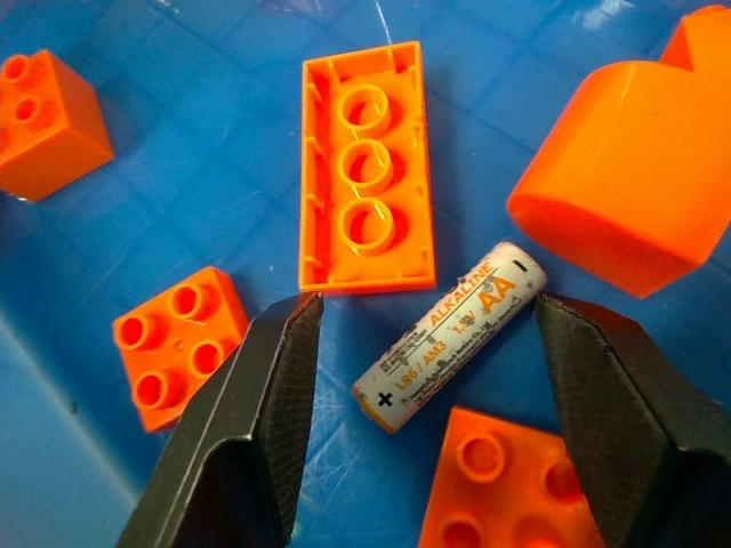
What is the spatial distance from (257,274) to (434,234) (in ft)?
0.161

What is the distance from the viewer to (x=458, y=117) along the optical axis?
12.3 cm

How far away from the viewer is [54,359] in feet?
0.419

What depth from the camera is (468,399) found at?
0.105 metres

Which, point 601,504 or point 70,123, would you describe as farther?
point 70,123

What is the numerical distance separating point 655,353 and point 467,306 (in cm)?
3.7

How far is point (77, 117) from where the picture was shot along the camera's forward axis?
138mm

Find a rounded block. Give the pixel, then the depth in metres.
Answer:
(621, 184), 0.077 metres

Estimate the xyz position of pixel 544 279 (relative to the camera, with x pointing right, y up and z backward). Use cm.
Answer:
(4.1, -0.1, -10.0)

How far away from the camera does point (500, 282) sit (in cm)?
9.7

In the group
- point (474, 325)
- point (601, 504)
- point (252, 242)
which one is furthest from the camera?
point (252, 242)

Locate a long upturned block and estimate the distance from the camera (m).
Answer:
(367, 171), 0.115 m

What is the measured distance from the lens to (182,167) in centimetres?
14.1

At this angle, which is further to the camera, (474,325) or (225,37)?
(225,37)

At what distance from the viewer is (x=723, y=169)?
7.4 cm

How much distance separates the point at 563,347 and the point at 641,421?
0.023 m

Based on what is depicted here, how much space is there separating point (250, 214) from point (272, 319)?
58mm

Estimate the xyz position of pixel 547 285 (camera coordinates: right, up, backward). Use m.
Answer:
(0.044, -0.003, -0.106)

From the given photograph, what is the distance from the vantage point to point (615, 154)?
7.8cm
